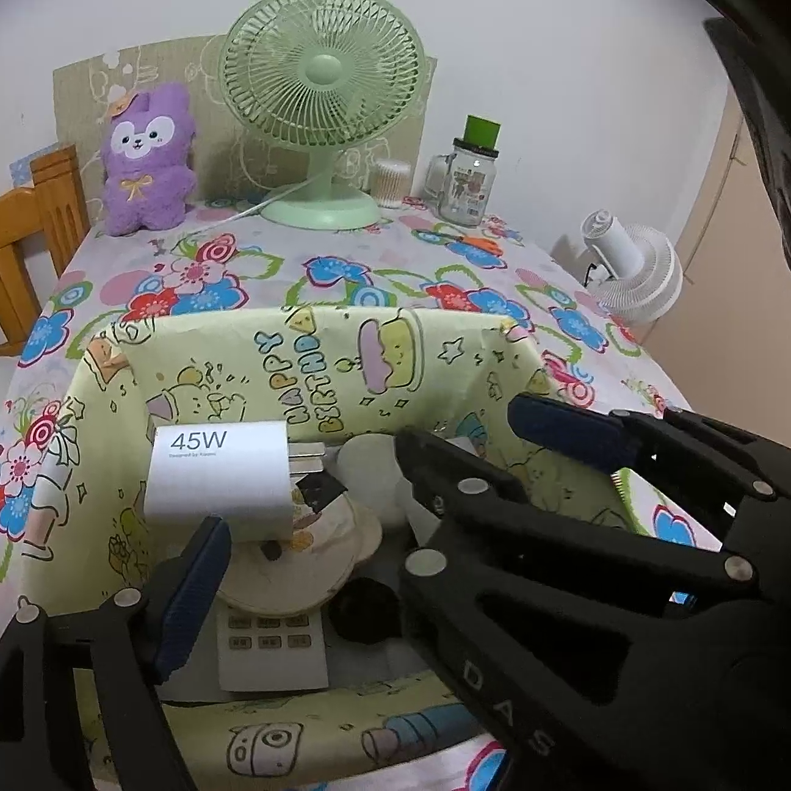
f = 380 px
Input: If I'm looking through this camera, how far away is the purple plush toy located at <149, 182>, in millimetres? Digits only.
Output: 354
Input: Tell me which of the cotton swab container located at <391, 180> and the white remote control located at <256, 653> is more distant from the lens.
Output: cotton swab container
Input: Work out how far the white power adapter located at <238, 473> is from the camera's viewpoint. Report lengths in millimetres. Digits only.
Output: 133
